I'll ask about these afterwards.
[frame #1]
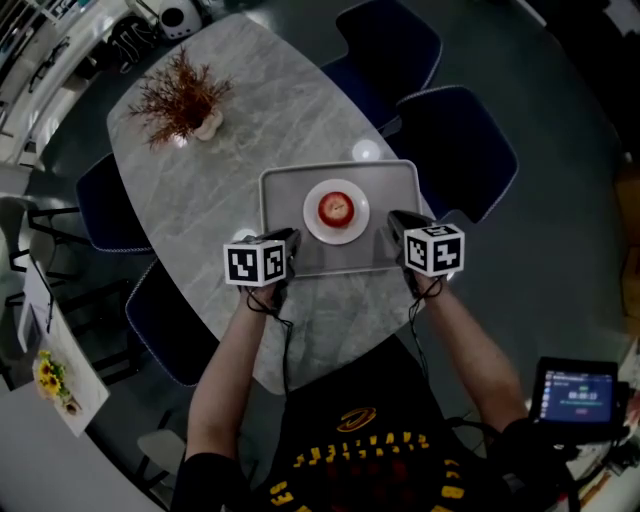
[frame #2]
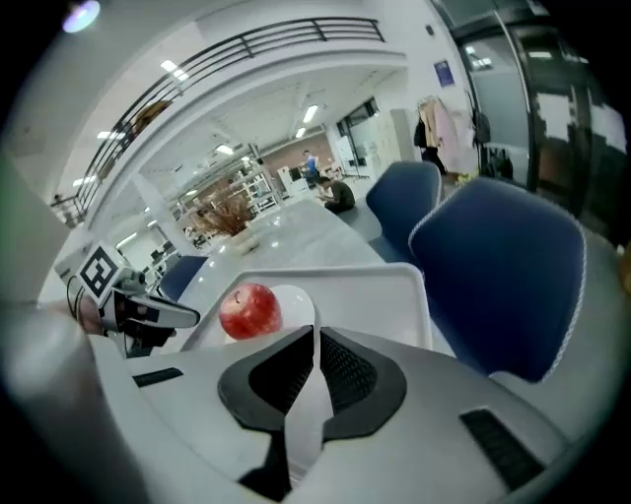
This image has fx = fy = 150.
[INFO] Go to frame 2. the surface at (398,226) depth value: 555 mm
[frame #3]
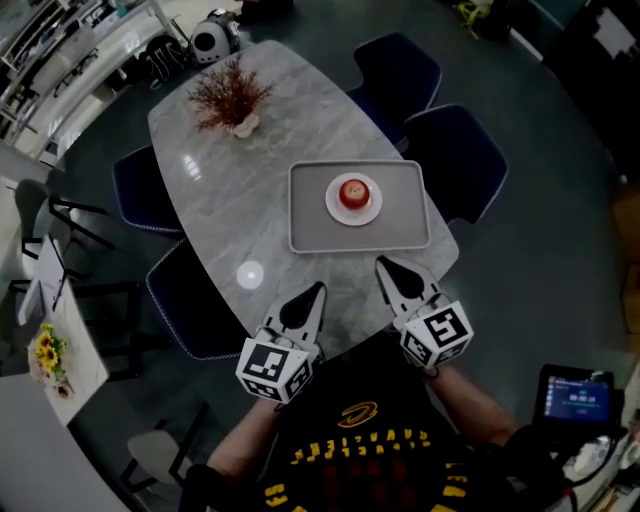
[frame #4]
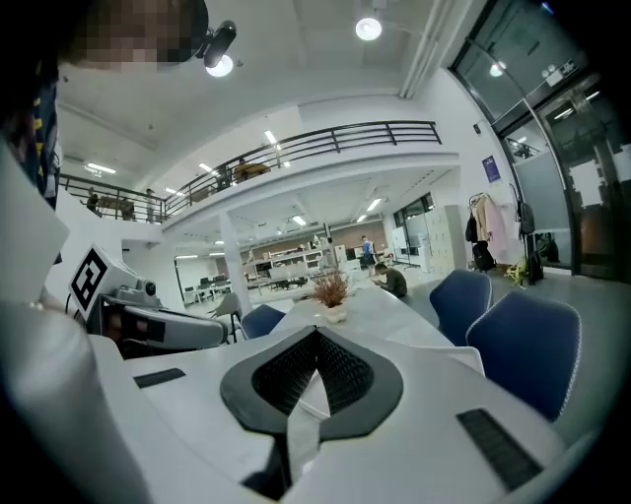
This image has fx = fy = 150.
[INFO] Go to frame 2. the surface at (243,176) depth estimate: 2337 mm
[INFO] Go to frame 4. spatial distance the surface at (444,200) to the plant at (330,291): 4408 mm
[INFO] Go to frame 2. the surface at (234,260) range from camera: 545 mm
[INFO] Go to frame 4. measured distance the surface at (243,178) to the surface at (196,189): 1515 mm
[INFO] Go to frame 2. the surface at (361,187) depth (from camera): 4105 mm
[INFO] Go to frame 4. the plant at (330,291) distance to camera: 645 mm
